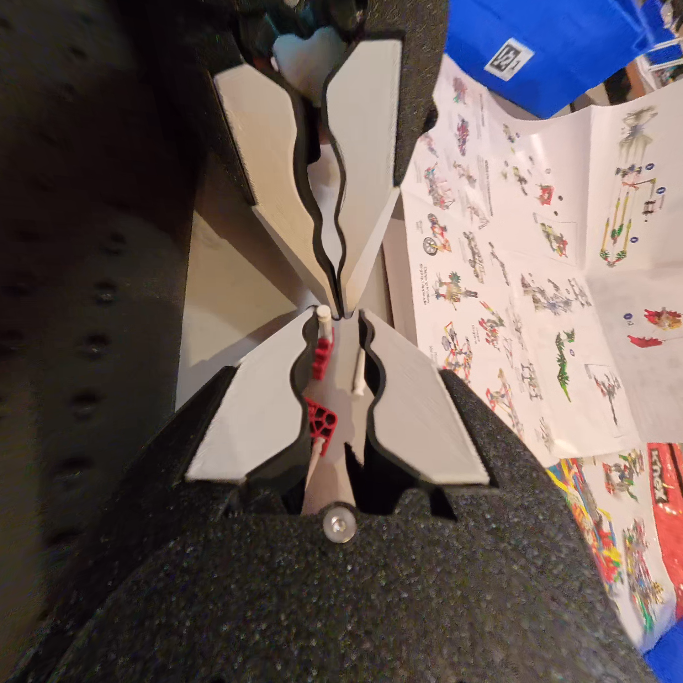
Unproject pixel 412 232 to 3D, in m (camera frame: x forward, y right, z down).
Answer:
(0.189, 0.047, -0.072)

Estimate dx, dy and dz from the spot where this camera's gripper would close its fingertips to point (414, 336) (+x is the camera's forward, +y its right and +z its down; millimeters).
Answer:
(21, 44, 12)

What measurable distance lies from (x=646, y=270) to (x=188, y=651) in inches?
18.00

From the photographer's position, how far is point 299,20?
91mm

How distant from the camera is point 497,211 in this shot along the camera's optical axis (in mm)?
287

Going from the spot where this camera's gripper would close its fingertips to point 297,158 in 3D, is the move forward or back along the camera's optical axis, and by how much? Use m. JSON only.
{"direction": "back", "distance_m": 0.041}

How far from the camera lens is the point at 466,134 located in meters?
0.279

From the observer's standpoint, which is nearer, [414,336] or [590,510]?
[414,336]

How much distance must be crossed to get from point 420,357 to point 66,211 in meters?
0.147

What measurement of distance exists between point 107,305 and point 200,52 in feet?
0.309

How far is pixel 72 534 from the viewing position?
0.094 m

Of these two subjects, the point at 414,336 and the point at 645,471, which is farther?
the point at 645,471

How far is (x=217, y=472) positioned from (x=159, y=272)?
0.100m

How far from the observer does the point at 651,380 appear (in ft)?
0.927

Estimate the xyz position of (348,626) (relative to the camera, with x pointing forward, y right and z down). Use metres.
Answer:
(0.040, 0.001, 0.040)

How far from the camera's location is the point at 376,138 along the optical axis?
0.333 ft

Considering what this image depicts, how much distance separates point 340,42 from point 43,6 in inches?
5.36

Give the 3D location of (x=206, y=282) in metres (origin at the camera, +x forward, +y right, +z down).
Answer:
(0.149, -0.070, -0.031)

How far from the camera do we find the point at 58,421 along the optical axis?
0.098m

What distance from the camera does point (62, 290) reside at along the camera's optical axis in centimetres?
10.6

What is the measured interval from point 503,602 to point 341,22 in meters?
0.146

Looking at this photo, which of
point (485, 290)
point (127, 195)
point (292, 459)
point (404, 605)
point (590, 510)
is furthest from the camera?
point (590, 510)

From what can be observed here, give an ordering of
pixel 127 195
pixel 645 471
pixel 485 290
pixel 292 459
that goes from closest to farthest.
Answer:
pixel 292 459 → pixel 127 195 → pixel 485 290 → pixel 645 471

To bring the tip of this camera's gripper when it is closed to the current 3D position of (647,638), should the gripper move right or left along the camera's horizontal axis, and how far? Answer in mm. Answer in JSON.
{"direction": "right", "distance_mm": 240}

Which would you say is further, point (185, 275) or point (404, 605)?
point (185, 275)

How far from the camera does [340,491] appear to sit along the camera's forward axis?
0.155m

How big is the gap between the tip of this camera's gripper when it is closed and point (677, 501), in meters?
0.423
